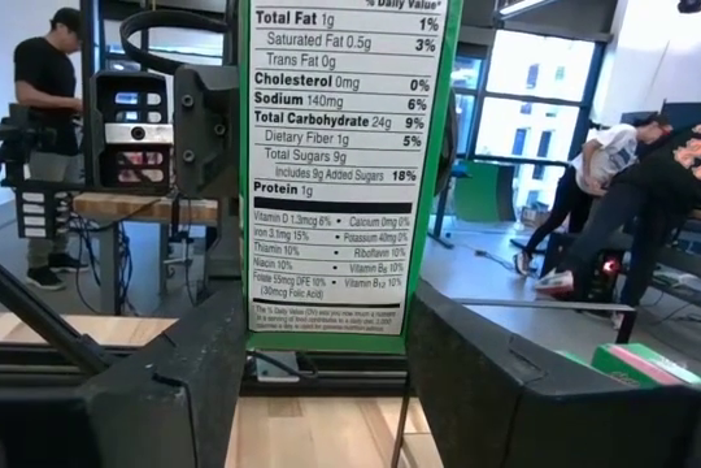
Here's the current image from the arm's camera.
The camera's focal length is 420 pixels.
Straight-line range from the fingertips to the box @ (631, 363): 32.0 cm.
